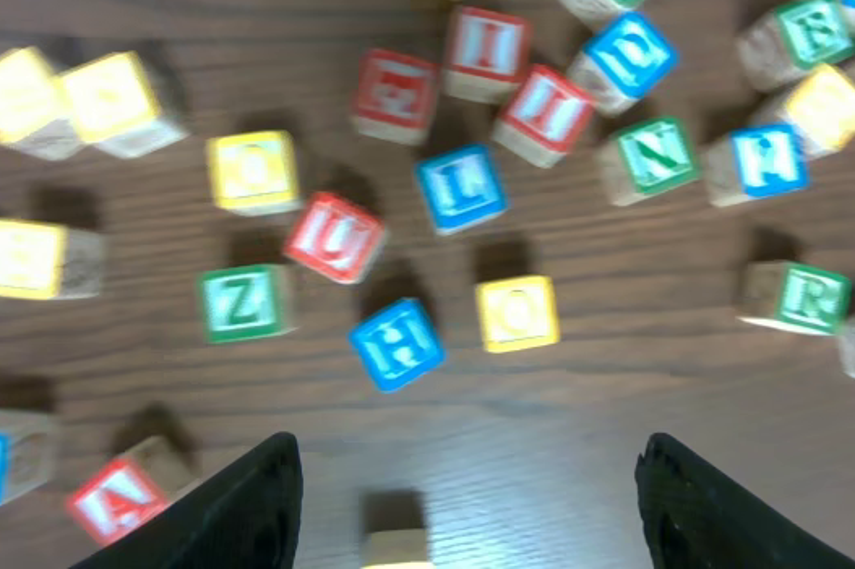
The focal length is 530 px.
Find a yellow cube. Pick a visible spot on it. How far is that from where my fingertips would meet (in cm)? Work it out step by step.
Where the fingertips would meet: at (460, 463), depth ≈ 9.5 cm
Yellow cube: at (515, 300), depth ≈ 22.7 cm
Forward = object depth − fingertip depth = 22.7 − 9.5 = 13.2 cm
Right of the fingertips ≈ 2.2 cm
Down from the fingertips ≈ -2.4 cm
Straight-line distance = √(forward² + right² + down²) = √(13.2² + 2.2² + (-2.4)²) = 13.6 cm
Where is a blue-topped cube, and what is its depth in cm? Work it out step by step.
Pixel: (459, 182)
Opposite edges: (449, 152), (474, 224)
Apparent span = √((474 − 449)² + (224 − 152)²) = 76 px
True span ≈ 3.2 cm
Distance = focal length × true span ÷ apparent span = 530 × 3.2 ÷ 76 = 22.3 cm
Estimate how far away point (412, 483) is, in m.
0.253
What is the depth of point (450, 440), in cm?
25.5
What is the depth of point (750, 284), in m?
0.267
